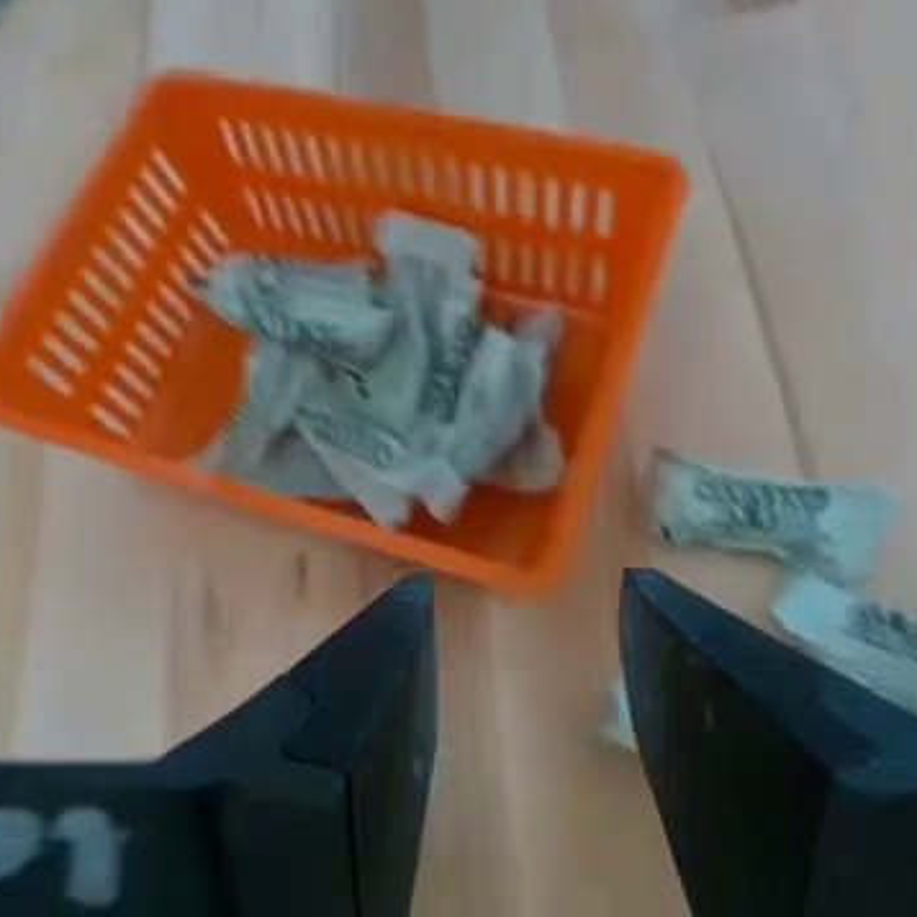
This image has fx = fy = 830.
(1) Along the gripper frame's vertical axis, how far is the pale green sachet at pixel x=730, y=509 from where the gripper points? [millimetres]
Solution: down 28 mm
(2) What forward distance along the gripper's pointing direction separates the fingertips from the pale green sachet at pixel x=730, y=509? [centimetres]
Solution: approx. 9.9 cm
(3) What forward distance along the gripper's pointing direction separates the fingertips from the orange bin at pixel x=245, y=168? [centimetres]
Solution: approx. 16.9 cm
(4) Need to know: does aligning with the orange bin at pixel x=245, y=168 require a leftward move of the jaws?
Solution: yes
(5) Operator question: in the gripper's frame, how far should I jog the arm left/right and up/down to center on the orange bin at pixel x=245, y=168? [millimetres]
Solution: left 76 mm; up 53 mm
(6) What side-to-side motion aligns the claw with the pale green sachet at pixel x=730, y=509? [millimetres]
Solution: right 59 mm
